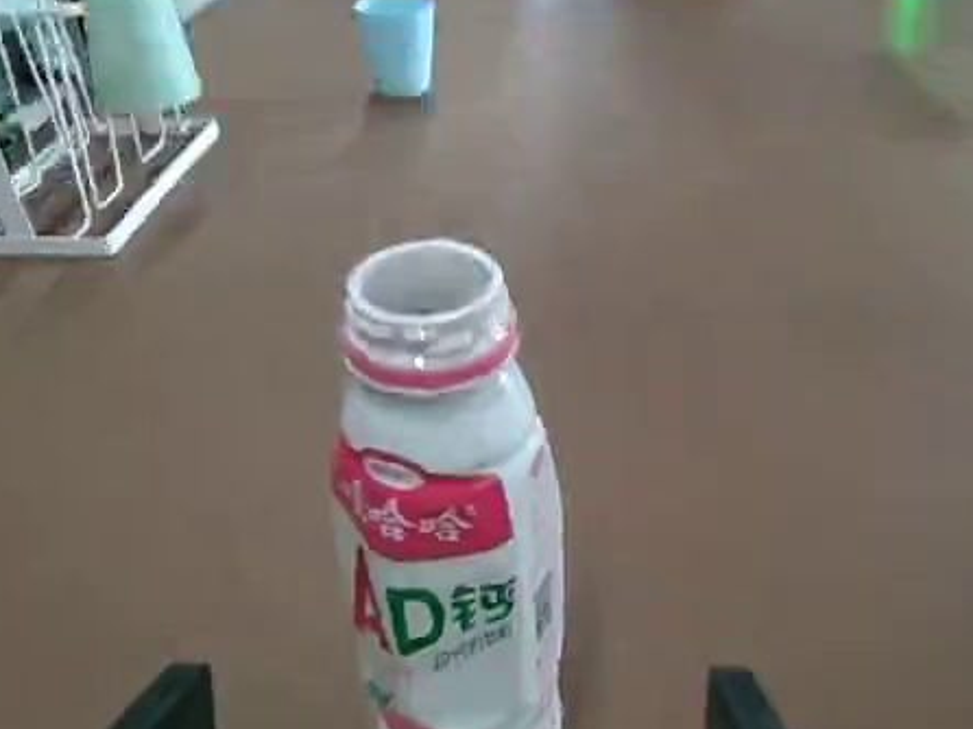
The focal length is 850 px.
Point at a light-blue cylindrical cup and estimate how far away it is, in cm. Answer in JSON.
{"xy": [393, 20], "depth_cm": 78.7}
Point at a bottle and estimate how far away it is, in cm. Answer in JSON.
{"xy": [448, 500], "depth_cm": 19.9}
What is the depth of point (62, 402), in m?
0.47
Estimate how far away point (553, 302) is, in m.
0.54
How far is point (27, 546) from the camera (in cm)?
39.2
